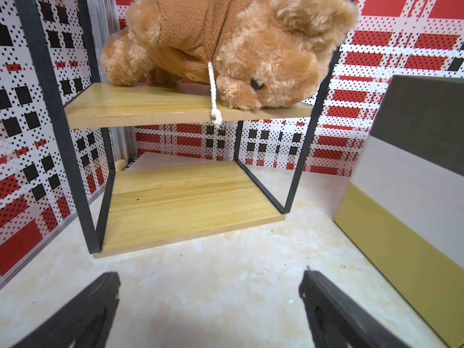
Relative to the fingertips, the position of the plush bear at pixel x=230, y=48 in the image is higher.
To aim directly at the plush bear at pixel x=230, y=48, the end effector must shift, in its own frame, up.
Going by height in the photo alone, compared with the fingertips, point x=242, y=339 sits lower.
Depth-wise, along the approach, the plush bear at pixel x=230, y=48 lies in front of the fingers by 16.2 centimeters.
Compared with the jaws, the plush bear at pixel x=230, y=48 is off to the right.
